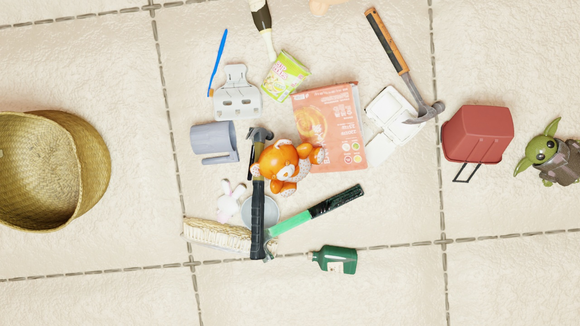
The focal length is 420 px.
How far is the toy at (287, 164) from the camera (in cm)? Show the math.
Opposite edges: (319, 146), (275, 194)
True span: about 15.8 cm
Apparent span = sqrt((319 - 275)^2 + (194 - 146)^2) = 65 px
Distance from the camera = focal length * true span / apparent span = 420 * 15.8 / 65 = 102.1 cm
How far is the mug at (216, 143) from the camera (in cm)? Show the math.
Opposite edges: (190, 144), (236, 138)
True span: about 12.1 cm
Apparent span = sqrt((236 - 190)^2 + (144 - 138)^2) = 46 px
Distance from the camera = focal length * true span / apparent span = 420 * 12.1 / 46 = 110.5 cm
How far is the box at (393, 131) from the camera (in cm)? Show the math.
Opposite edges: (366, 158), (416, 110)
True span: about 18.0 cm
Apparent span = sqrt((416 - 366)^2 + (158 - 110)^2) = 69 px
Distance from the camera = focal length * true span / apparent span = 420 * 18.0 / 69 = 109.6 cm
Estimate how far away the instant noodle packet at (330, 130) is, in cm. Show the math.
Opposite edges: (324, 86), (335, 172)
True span: about 21.7 cm
Apparent span = sqrt((335 - 324)^2 + (172 - 86)^2) = 87 px
Distance from the camera = focal length * true span / apparent span = 420 * 21.7 / 87 = 104.8 cm
